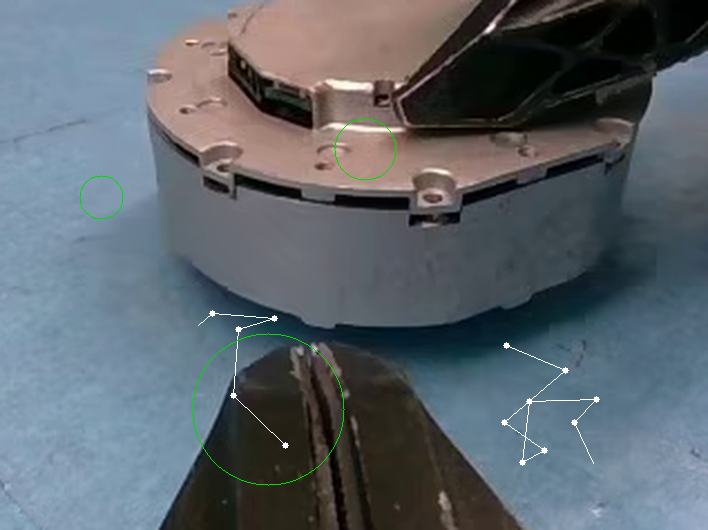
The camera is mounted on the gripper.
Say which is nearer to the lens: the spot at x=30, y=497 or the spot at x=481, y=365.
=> the spot at x=30, y=497
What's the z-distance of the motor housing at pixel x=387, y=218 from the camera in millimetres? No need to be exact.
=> 141 millimeters
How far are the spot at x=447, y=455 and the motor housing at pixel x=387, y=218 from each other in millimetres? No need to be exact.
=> 68 millimeters
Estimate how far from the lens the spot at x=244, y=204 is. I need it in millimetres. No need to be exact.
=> 147 millimeters
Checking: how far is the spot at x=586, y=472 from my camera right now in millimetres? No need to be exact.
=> 146 millimeters
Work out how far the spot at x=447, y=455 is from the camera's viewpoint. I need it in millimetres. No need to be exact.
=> 77 millimeters
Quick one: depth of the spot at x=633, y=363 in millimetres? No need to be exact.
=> 166 millimeters
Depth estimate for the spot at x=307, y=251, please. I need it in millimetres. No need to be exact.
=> 148 millimeters
